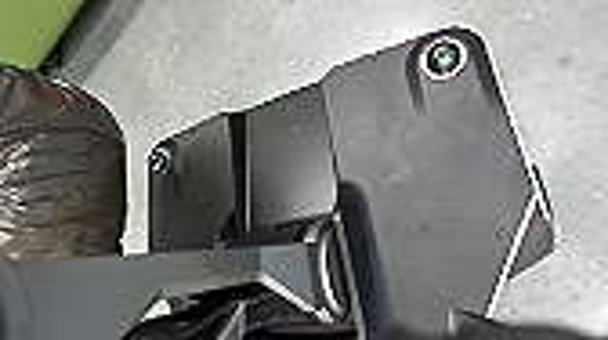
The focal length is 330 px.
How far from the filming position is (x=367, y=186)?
44.7cm

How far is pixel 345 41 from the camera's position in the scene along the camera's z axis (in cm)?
79.0

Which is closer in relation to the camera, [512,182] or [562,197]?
[512,182]

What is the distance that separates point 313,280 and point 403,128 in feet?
0.757

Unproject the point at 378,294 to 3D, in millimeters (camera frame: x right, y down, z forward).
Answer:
(95, 158, 412)

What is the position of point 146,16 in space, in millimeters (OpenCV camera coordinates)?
(-548, -541, 1144)

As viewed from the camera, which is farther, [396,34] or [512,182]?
[396,34]

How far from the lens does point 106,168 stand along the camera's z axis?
0.405m

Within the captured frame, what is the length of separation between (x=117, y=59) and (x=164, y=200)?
835 millimetres

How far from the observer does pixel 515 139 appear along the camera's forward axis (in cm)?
37.8

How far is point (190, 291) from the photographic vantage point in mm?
260

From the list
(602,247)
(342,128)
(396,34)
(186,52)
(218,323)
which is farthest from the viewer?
(186,52)

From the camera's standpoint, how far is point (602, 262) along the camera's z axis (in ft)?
1.801

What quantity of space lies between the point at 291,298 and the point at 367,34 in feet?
2.094

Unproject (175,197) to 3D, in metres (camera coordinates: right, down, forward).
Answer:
(-0.248, 0.053, 0.635)

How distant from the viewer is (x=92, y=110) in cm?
40.5

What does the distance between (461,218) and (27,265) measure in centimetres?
40.2

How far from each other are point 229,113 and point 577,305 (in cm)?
69.9

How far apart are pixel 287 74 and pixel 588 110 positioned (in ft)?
2.066

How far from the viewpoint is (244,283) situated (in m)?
0.346

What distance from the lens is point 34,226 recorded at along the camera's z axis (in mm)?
347

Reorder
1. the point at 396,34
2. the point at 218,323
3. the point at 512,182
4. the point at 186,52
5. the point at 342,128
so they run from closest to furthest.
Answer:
1. the point at 218,323
2. the point at 512,182
3. the point at 342,128
4. the point at 396,34
5. the point at 186,52

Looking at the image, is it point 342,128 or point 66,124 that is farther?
point 342,128
